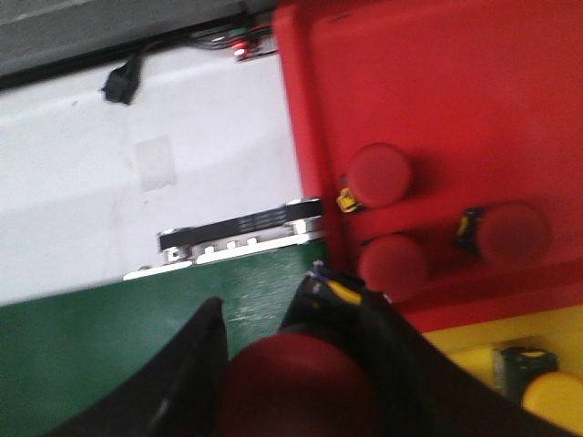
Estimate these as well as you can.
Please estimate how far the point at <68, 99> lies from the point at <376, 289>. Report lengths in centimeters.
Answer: 30.1 centimeters
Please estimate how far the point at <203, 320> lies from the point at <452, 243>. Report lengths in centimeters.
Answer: 25.4 centimeters
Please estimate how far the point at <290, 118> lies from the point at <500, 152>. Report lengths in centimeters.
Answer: 15.1 centimeters
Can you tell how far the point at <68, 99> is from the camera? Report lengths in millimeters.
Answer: 378 millimeters
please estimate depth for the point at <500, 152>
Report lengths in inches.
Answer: 12.6 inches
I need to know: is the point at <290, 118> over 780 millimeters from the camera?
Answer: No
